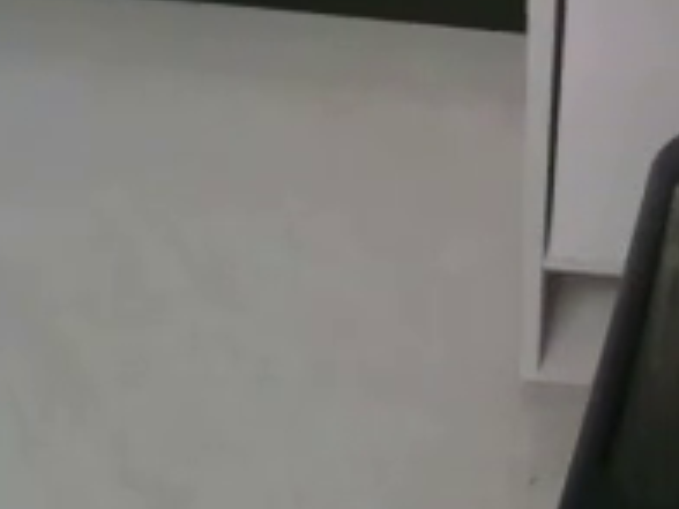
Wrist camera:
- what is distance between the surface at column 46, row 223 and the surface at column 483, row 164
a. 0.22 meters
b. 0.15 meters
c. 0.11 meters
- a
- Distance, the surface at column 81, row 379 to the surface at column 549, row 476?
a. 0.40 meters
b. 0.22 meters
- b
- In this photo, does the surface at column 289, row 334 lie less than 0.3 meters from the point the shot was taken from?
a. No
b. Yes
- a
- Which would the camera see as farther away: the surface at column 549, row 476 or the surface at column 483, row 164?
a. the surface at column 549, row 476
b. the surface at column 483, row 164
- b
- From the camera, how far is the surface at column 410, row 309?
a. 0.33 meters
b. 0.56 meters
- b
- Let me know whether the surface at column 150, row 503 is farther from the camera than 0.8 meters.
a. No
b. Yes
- a
